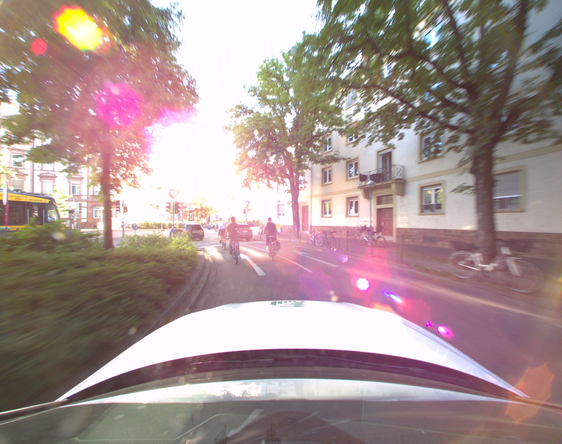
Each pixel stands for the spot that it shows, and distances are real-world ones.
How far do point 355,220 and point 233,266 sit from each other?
12132 mm

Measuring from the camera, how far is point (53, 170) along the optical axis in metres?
32.9

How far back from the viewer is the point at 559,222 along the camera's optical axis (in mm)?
7238

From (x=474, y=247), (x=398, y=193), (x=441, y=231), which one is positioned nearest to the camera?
(x=474, y=247)

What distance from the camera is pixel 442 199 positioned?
11.1m

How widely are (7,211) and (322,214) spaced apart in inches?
832

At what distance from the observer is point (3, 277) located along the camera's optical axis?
305 centimetres

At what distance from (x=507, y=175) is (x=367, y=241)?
6.61 metres

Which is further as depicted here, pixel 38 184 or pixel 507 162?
pixel 38 184

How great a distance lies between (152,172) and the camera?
334 inches

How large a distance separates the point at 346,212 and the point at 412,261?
33.8 feet

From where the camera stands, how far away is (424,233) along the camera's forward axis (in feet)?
39.5

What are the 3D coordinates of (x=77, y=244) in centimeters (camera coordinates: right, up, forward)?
(-657, -74, 667)

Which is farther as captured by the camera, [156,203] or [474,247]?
[156,203]

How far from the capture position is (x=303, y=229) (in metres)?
23.4

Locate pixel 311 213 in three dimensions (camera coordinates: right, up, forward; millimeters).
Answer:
(2649, 687, 21358)

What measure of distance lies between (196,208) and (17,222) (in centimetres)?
3784

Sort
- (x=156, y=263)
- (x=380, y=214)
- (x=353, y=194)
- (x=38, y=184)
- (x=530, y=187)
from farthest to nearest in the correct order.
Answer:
1. (x=38, y=184)
2. (x=353, y=194)
3. (x=380, y=214)
4. (x=530, y=187)
5. (x=156, y=263)

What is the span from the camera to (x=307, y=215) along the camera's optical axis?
75.2 feet

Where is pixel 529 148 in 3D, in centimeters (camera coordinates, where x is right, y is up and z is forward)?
(928, 271, 798)

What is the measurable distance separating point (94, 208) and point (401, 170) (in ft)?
144

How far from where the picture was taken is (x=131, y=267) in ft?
11.1

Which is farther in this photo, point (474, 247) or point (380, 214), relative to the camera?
point (380, 214)
